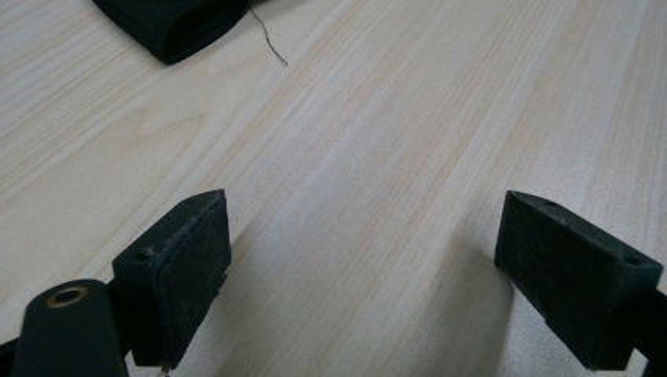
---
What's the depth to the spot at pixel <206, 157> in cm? 12.0 cm.
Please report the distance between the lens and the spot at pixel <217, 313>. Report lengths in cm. 9.7 cm.
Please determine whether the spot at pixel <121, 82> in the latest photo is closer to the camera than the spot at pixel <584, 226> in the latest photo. No.
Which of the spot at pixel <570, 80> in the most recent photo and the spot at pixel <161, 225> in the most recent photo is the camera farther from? The spot at pixel <570, 80> in the most recent photo.
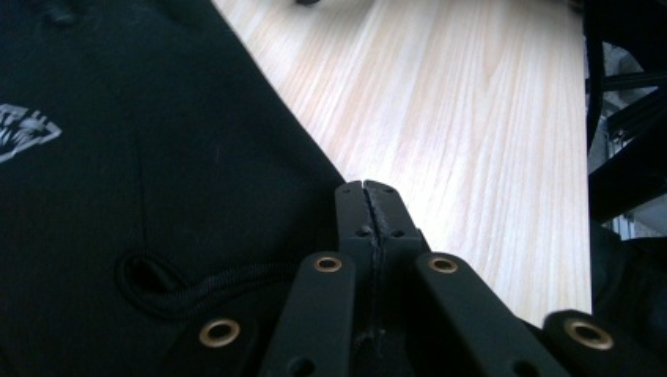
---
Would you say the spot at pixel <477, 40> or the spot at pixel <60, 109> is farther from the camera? The spot at pixel <477, 40>.
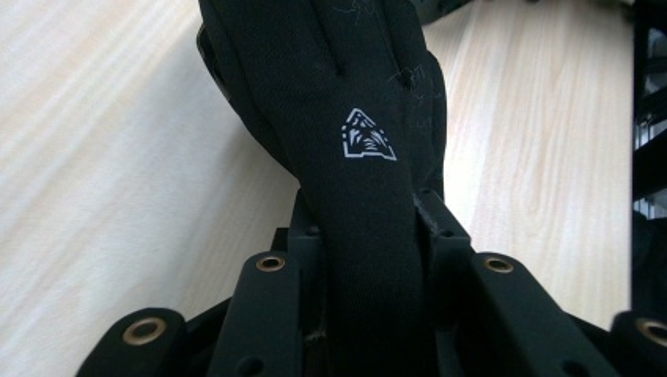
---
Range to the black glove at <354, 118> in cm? 9.2 cm.
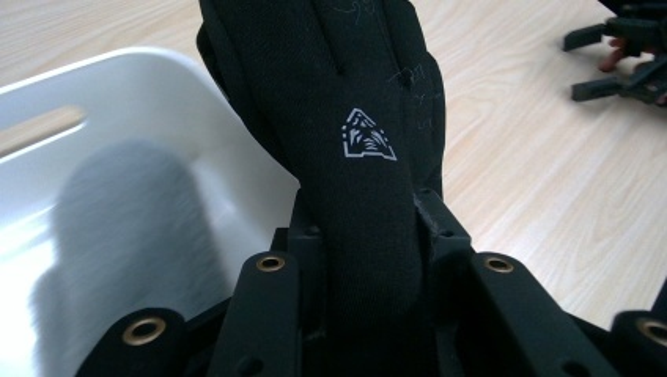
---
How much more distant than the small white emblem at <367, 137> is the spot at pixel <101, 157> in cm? 14.8 cm.
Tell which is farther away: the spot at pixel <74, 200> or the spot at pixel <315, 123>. The spot at pixel <74, 200>.
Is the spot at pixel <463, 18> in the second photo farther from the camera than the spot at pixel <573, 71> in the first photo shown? Yes.
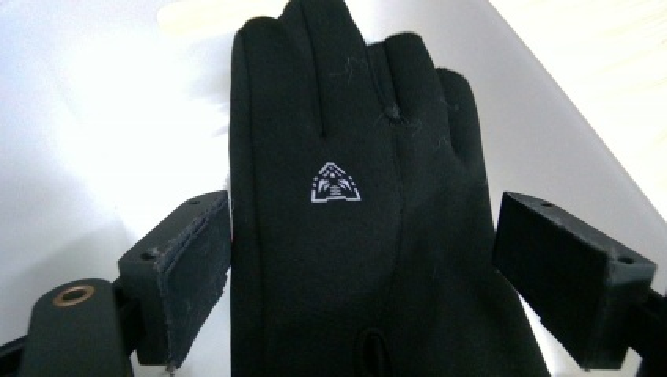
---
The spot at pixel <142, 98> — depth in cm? 21.0 cm.
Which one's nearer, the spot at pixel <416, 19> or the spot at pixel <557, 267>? The spot at pixel <557, 267>.
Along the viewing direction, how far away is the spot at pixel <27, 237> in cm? 17.6 cm.
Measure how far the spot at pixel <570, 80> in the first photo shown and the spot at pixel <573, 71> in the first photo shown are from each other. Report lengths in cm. 0.6 cm.
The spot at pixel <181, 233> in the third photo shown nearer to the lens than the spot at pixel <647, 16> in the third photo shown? Yes.
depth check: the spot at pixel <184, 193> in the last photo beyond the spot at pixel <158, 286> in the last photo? Yes.
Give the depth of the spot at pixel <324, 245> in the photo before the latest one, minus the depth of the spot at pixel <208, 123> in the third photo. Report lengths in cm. -8.0 cm.
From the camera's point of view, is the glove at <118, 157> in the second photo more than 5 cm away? Yes.
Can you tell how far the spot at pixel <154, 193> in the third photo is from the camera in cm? 14.6 cm.
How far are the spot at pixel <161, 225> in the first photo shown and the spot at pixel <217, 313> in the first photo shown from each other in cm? 3.9 cm.
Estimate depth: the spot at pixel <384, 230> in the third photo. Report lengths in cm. 8.3 cm.
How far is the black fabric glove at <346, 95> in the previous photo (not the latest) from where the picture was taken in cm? 9.6 cm.
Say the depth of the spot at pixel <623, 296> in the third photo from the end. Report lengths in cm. 19.6 cm.
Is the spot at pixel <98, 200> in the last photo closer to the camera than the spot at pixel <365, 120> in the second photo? No.
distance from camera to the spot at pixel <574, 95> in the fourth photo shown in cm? 38.6 cm.
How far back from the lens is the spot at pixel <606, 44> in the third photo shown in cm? 26.5 cm.
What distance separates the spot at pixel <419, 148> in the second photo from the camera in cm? 15.8 cm.
